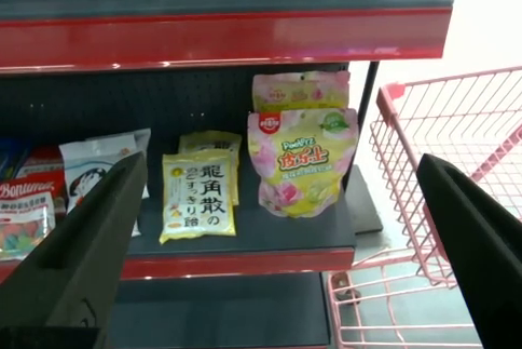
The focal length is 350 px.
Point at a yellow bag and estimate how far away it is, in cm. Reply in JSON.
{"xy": [197, 205], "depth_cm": 63.2}
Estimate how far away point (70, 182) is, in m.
0.644
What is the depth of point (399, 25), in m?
0.276
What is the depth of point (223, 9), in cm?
27.0
